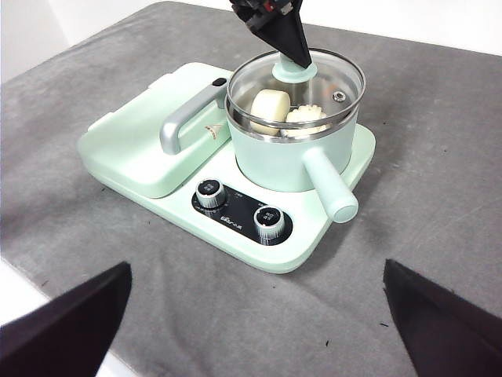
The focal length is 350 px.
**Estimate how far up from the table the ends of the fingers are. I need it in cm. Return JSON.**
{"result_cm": 26.6}

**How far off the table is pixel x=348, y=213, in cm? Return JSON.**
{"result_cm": 10.7}

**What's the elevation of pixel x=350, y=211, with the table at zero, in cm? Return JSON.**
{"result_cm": 10.9}

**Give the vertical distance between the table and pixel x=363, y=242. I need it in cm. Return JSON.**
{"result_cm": 0.0}

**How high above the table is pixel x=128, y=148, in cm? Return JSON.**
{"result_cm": 8.8}

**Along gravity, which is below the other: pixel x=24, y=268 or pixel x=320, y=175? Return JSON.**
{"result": "pixel x=24, y=268"}

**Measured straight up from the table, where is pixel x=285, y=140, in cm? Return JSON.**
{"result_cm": 13.6}

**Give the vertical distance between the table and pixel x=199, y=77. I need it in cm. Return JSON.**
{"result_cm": 8.9}

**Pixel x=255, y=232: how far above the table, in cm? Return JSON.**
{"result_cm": 5.6}

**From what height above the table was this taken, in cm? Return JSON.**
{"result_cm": 37.6}

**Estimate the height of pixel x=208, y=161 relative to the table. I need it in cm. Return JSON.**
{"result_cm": 5.6}

